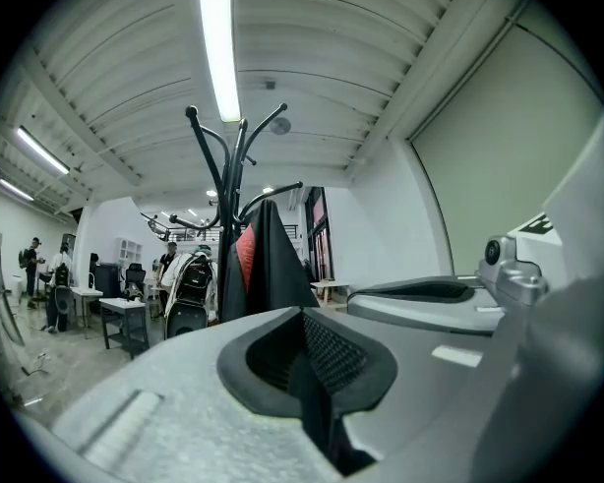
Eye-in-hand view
Relative to the camera, the spot at pixel (346, 157) sits at a depth of two hundred four centimetres.
Looking through the camera, the spot at pixel (334, 300) is about two hundred thirty-five centimetres away.
The spot at pixel (224, 252) is at a depth of twenty-nine centimetres.
The distance between the lens and the spot at pixel (352, 278) is two hundred thirty-nine centimetres.
